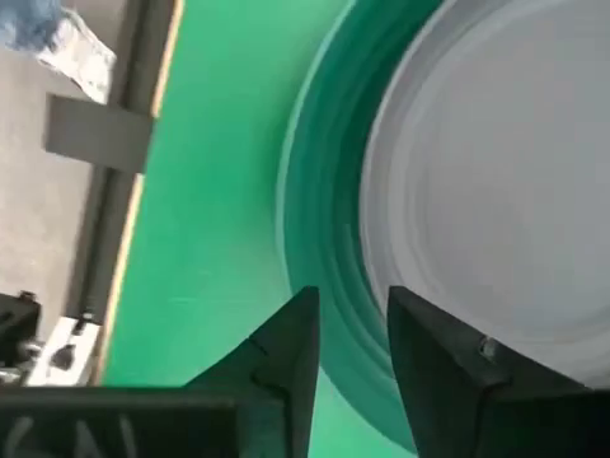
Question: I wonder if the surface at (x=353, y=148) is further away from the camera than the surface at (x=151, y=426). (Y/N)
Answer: Y

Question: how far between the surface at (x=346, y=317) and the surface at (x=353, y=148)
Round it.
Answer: 7 cm

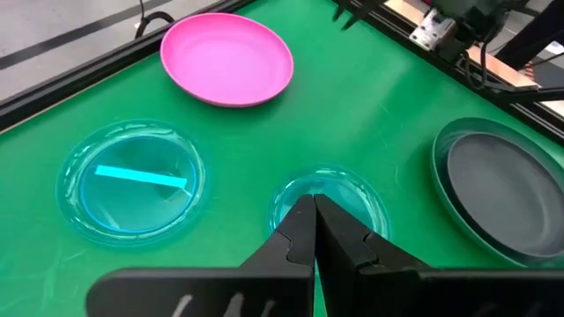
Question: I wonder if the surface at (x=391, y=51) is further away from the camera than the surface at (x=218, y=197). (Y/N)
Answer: Y

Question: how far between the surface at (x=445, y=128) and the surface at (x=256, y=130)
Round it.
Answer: 30 cm

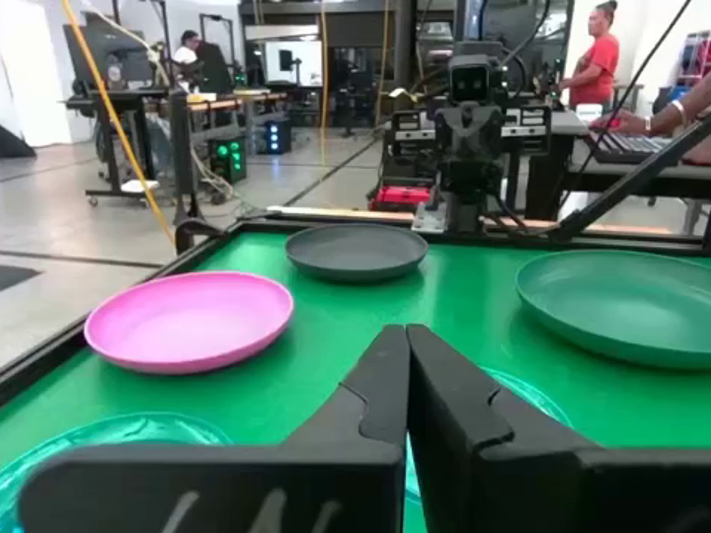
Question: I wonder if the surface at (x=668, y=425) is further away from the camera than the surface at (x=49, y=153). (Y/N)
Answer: N

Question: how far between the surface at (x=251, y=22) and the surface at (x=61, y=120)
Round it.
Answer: 290 cm

